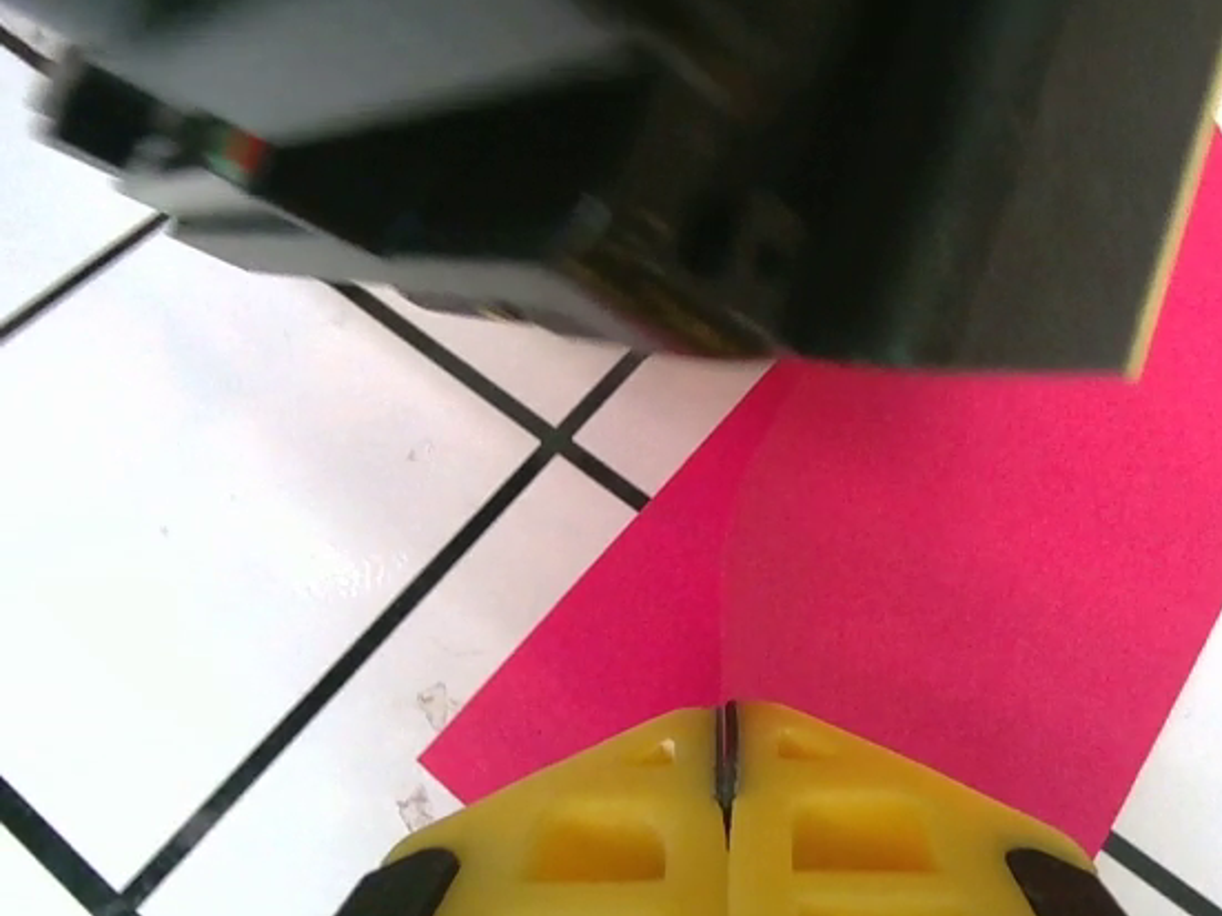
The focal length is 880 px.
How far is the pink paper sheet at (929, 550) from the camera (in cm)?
15.9
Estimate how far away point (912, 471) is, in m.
0.170
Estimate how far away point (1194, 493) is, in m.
0.174
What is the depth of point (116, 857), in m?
0.133
